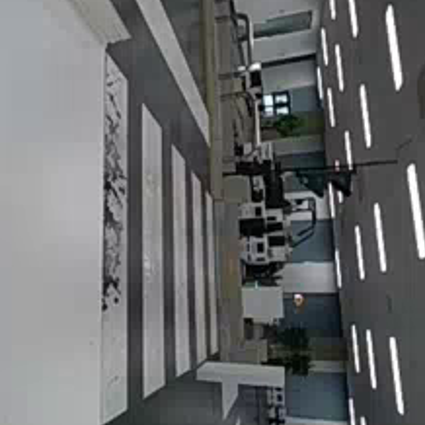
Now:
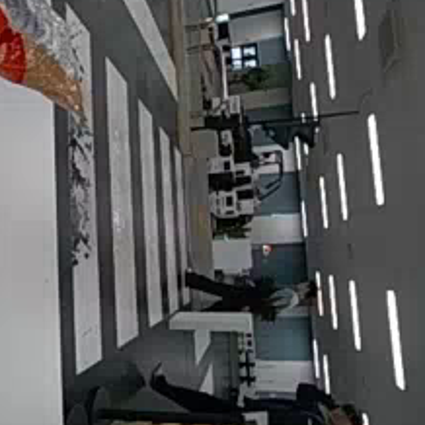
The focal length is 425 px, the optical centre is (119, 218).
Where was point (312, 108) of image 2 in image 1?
[347, 156]
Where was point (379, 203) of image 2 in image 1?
[421, 256]
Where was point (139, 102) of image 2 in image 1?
[173, 148]
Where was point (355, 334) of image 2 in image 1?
[397, 395]
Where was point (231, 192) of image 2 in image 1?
[262, 238]
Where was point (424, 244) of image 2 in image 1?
out of view
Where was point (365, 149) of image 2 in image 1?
[405, 199]
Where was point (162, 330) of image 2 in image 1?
[189, 381]
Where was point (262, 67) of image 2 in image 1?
[294, 114]
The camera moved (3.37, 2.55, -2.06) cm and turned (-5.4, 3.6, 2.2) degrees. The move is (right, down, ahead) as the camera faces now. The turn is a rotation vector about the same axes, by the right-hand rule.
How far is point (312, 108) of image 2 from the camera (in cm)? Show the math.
In image 1: (347, 156)
Lens distortion: small
With the camera's turn undone = (347, 156) rotated by (5.4, -3.6, -2.2) degrees = (314, 109)
Parallax in x = 314 - 312 = 2 px, too small to triangulate
Depth ~ 1010.5 cm
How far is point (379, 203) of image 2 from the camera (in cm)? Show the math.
In image 1: (421, 256)
Lens distortion: small
With the camera's turn undone = (421, 256) rotated by (5.4, -3.6, -2.2) degrees = (382, 205)
Parallax in x = 382 - 379 = 3 px, too small to triangulate
Depth ~ 579.8 cm
